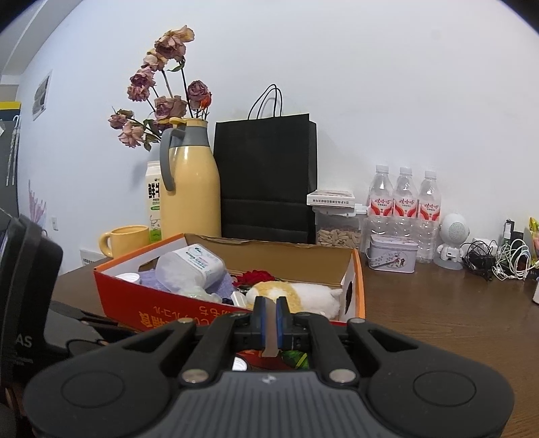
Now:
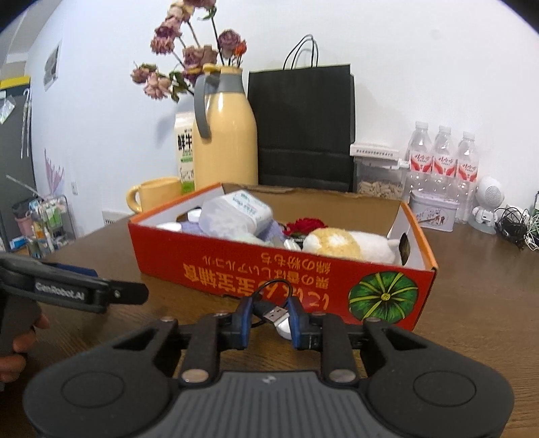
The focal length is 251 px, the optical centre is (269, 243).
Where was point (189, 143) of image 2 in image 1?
[158, 192]
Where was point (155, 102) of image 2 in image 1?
[129, 148]
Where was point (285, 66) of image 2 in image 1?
[250, 116]
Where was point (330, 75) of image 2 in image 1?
[290, 126]
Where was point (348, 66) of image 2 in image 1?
[307, 115]
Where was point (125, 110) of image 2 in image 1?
[104, 152]
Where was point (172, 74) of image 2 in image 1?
[146, 122]
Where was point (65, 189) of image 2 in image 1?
[46, 224]
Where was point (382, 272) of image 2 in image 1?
hidden
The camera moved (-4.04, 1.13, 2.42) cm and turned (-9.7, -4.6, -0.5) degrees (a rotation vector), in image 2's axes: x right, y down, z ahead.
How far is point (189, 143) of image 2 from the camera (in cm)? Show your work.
In image 1: (158, 192)
Lens distortion: too large to triangulate
Depth by eye ≈ 57.0 cm
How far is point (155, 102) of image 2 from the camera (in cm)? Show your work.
In image 1: (129, 148)
Lens distortion: too large to triangulate
Depth by eye ≈ 75.8 cm
